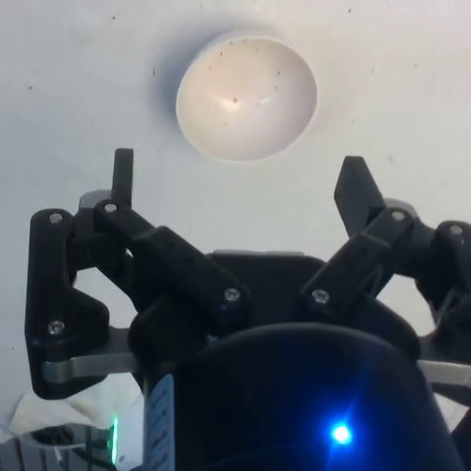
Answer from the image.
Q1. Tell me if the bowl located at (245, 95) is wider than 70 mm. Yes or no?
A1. Yes.

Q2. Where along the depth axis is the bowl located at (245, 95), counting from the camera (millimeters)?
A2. ~545 mm.

